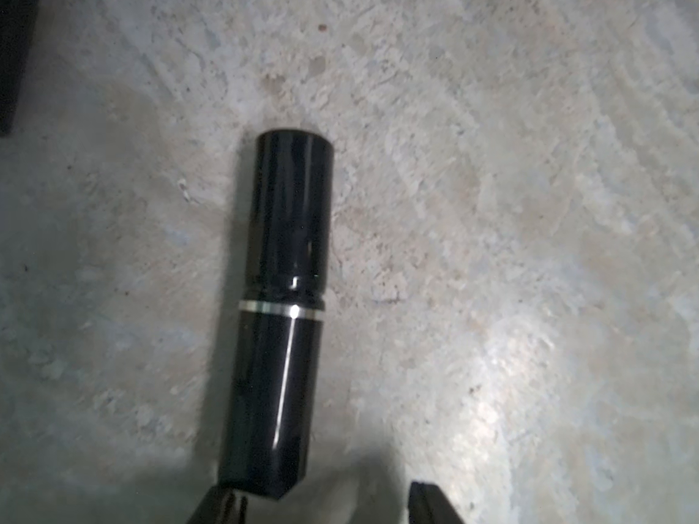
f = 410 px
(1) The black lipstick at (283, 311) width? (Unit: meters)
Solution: Approximately 0.019 meters.
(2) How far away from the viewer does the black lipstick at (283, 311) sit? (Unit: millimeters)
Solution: Maybe 93 millimeters.
